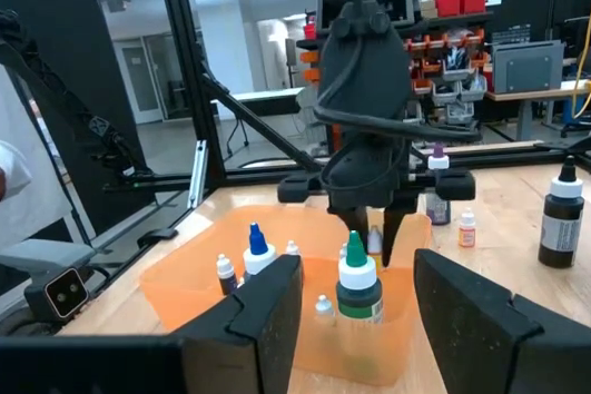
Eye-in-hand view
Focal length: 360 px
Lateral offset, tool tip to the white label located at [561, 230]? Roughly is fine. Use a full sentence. To line the gripper up with the white label located at [561, 230], it needs to move 239 mm to the right.
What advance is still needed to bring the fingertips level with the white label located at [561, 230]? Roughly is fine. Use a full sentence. In the gripper's forward direction, the gap from the tips to the white label located at [561, 230] measures 245 mm.
